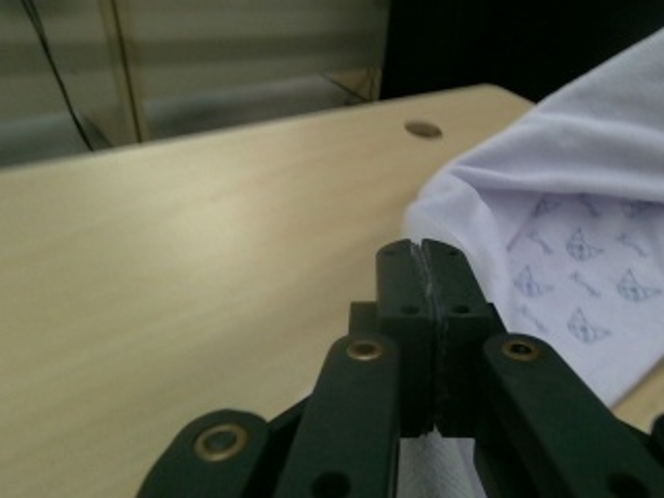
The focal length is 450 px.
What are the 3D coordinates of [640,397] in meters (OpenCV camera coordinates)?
(0.206, 0.099, 0.281)

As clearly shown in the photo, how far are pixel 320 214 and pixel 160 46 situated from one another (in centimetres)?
124.6

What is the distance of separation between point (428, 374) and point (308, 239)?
29.7 centimetres

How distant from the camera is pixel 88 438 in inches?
9.33

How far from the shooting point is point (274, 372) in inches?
10.83

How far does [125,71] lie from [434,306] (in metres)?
1.512

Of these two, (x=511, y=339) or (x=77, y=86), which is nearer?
(x=511, y=339)

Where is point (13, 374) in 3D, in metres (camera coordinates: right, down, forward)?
(-0.173, 0.069, 0.261)

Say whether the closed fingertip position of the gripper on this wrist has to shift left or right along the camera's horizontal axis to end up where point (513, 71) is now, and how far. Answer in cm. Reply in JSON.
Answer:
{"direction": "right", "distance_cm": 48.3}

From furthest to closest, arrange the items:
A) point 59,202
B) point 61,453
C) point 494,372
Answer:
1. point 59,202
2. point 61,453
3. point 494,372

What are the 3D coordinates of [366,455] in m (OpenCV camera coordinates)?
(0.004, 0.023, 0.050)

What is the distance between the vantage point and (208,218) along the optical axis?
38.1cm

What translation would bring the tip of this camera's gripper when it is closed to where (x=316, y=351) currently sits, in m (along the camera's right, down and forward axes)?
(-0.030, 0.058, 0.178)

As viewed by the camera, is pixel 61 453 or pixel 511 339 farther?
pixel 61 453

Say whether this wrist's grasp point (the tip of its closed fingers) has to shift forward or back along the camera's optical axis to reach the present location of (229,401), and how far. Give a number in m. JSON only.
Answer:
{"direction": "forward", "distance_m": 0.147}

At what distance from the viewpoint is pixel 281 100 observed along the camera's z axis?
6.491 feet

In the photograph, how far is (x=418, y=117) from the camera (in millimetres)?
589

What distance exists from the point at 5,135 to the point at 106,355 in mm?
1423

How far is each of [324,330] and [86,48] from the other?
1.307m

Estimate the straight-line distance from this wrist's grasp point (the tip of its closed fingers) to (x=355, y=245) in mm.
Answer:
262

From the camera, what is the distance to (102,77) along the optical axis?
1335 mm

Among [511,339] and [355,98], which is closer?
[511,339]

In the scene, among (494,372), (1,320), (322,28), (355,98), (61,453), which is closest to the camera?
(494,372)

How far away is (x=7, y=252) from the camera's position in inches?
13.02

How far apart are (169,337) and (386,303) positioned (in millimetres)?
237

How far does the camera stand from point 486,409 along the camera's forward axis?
71 mm

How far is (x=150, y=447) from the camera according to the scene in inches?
9.29
